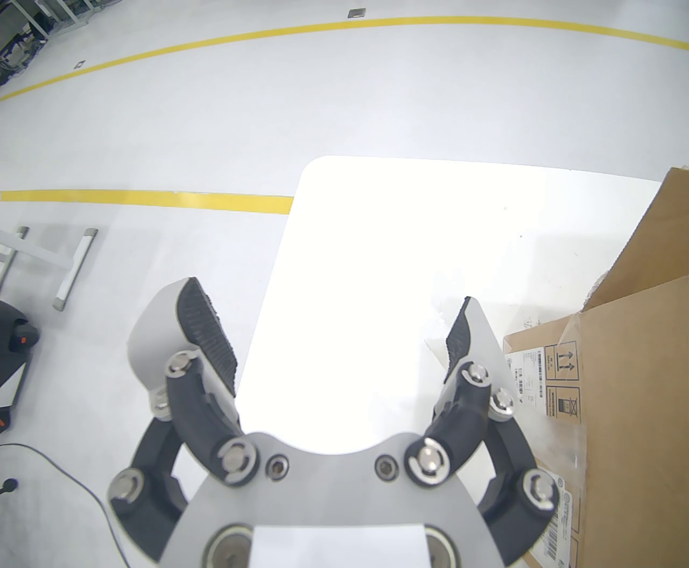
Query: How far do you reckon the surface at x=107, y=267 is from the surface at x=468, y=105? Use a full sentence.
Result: Taking depth into account, the surface at x=107, y=267 and the surface at x=468, y=105 are 204 cm apart.
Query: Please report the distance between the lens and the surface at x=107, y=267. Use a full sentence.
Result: In this image, the depth of the surface at x=107, y=267 is roughly 129 cm.
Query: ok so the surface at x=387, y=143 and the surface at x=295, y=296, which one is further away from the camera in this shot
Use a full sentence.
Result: Of the surface at x=387, y=143 and the surface at x=295, y=296, the more remote from the camera is the surface at x=387, y=143.
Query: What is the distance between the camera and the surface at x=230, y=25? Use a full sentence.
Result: The camera sees the surface at x=230, y=25 at a depth of 184 cm.
